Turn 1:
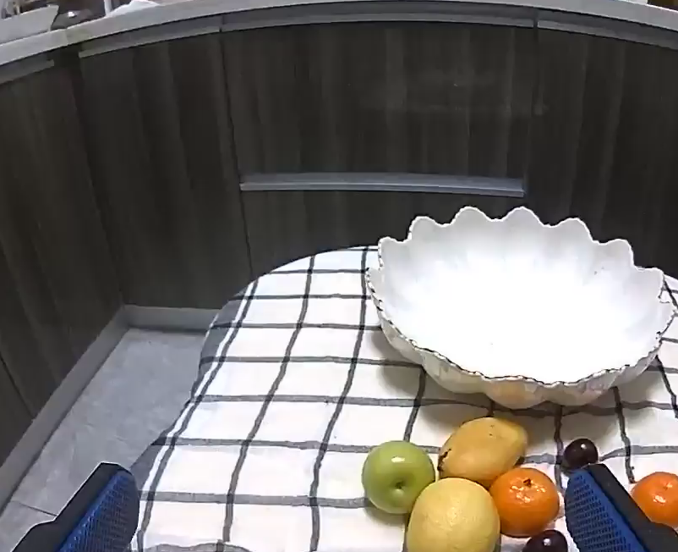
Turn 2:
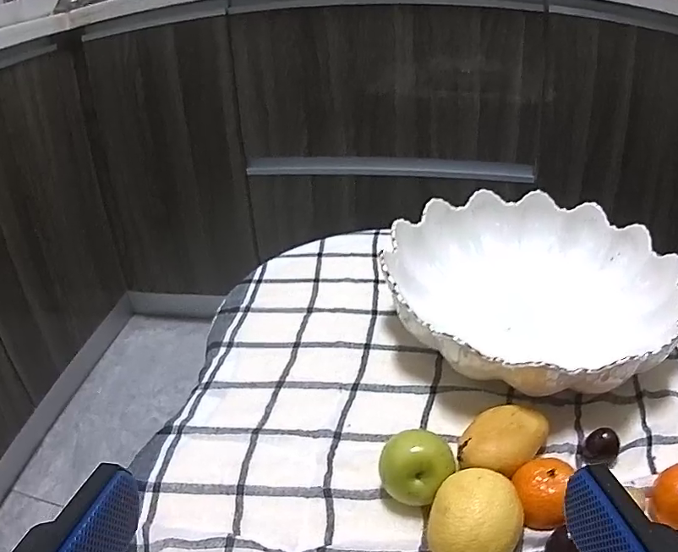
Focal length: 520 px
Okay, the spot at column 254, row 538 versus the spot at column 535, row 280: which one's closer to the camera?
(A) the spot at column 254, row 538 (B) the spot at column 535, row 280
(A)

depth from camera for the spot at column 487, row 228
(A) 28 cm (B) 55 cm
(B)

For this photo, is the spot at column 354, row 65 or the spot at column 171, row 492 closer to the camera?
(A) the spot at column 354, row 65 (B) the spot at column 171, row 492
(B)

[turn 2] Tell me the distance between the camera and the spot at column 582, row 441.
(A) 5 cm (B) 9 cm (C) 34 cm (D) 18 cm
(C)

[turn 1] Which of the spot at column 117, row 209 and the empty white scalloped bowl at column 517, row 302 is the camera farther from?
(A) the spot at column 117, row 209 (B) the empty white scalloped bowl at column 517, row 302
(A)

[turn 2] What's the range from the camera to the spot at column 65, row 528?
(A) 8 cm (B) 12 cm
(A)

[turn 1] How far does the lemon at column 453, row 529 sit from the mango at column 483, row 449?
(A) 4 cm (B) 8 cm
(B)

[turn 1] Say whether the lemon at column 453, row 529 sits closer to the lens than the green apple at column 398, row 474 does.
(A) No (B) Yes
(B)

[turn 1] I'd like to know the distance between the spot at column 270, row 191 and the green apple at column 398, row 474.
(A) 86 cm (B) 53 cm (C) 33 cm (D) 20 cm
(A)

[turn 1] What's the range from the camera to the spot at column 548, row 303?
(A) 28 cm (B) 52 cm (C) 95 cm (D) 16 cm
(B)

